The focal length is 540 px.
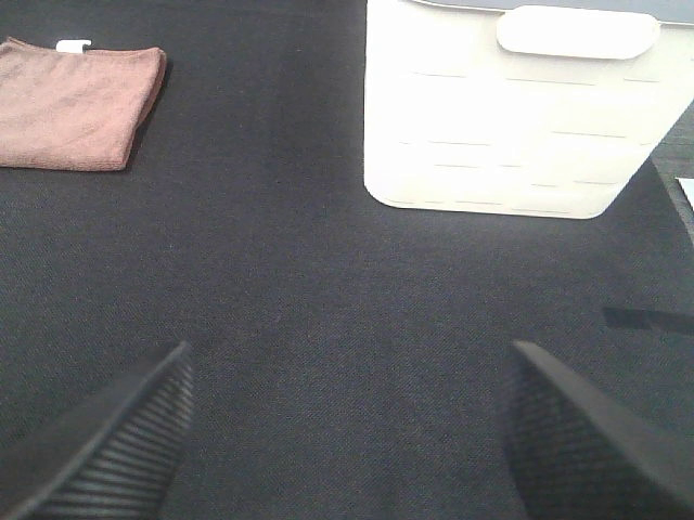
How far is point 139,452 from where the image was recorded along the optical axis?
90 mm

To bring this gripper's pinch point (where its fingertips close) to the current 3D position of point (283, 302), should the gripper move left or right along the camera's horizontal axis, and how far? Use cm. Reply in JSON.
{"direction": "left", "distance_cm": 4.8}

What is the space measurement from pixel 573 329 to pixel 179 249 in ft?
1.009

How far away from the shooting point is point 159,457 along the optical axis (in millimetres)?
100

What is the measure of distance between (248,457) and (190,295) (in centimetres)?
12.9

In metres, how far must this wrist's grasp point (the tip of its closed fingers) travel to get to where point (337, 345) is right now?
0.270

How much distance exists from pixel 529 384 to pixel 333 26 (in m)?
0.615

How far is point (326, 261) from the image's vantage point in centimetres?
43.2

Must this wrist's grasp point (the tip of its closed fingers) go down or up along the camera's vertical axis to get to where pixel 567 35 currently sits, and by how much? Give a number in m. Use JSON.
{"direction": "up", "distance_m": 0.151}

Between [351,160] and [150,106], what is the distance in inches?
8.12

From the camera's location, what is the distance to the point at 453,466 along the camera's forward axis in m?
0.339

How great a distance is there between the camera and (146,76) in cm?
54.5

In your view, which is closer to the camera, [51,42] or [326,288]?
[326,288]

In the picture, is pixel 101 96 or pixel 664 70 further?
pixel 101 96

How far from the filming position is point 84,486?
0.234 ft

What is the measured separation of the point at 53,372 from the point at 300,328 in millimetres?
165

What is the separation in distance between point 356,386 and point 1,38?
0.543 metres

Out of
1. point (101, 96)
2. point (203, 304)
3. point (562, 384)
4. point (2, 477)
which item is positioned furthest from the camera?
point (101, 96)

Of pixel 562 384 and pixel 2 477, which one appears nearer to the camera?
pixel 2 477

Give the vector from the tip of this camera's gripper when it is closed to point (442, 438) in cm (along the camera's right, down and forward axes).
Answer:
(6.1, 9.5, 22.9)

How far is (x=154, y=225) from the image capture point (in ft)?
1.459

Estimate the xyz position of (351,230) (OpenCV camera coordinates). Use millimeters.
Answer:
(4, -9, 454)

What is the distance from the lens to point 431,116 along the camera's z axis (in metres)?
0.379

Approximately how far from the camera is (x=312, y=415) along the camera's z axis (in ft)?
1.162

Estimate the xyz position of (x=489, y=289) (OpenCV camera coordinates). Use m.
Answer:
(0.111, 0.038, 0.424)

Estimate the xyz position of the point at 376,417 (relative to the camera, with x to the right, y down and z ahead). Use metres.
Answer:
(0.019, 0.115, 0.355)

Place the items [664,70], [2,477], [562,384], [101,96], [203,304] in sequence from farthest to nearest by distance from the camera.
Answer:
[101,96] > [203,304] > [664,70] > [562,384] > [2,477]
